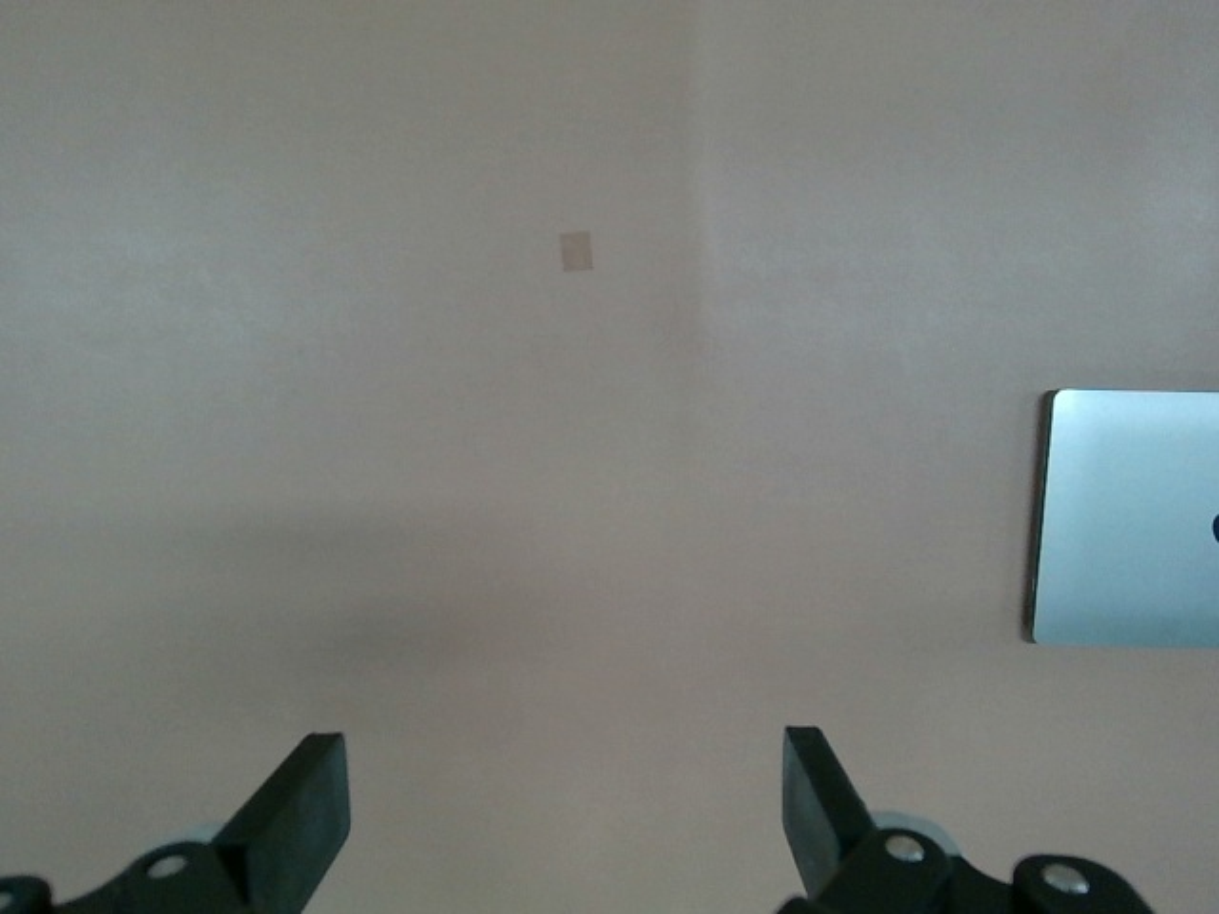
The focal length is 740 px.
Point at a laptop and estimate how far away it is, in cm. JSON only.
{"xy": [1128, 503], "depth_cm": 59.3}
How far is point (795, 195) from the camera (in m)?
0.573
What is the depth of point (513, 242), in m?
0.577
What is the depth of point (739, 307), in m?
0.582
